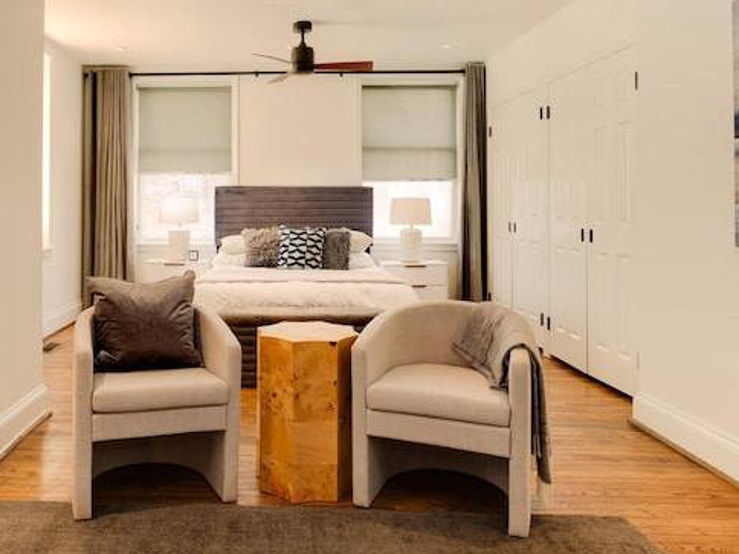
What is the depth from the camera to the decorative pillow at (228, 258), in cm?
587.3
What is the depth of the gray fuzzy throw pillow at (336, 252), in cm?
577.0
